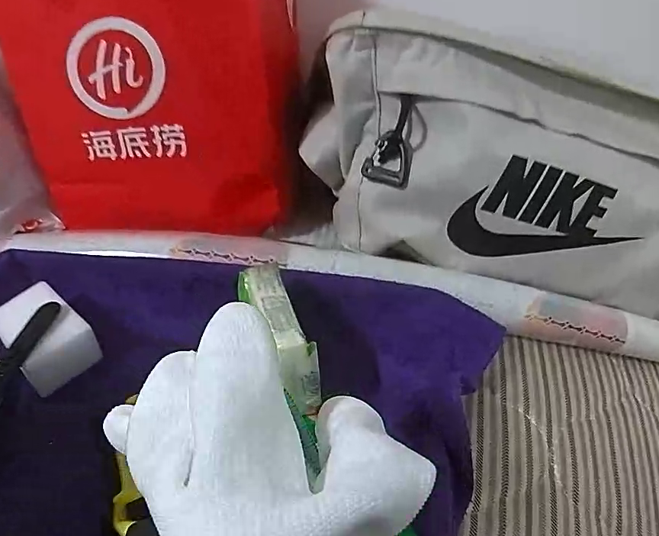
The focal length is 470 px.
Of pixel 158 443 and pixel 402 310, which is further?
pixel 402 310

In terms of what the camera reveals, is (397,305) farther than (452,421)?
Yes

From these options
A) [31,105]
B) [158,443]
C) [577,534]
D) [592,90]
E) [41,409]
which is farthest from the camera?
[31,105]

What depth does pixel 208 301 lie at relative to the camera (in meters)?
0.300

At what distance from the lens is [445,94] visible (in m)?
0.289

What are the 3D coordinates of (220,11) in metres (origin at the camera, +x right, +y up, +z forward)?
(-0.062, 0.176, 0.278)

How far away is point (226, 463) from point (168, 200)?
12.93 inches

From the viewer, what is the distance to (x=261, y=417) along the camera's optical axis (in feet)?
0.274

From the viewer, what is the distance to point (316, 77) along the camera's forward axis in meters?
0.371

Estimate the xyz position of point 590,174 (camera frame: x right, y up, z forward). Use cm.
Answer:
(17.6, 6.9, 27.7)

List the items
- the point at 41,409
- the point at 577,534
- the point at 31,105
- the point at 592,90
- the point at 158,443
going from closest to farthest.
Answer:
the point at 158,443, the point at 577,534, the point at 41,409, the point at 592,90, the point at 31,105

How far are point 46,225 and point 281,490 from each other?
43.2cm

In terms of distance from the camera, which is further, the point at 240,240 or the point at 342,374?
the point at 240,240

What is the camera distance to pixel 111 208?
15.17 inches

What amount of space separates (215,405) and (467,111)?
26.6 cm

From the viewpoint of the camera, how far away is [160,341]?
287 mm

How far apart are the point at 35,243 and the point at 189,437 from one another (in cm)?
32.3

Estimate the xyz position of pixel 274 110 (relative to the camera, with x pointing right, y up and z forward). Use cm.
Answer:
(-3.6, 11.7, 33.1)

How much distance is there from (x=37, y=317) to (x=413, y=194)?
0.258 m

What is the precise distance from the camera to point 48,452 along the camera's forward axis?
0.693ft

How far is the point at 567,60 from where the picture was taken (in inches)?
10.65

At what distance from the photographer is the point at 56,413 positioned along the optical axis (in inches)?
9.18

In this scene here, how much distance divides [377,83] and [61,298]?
0.273 meters
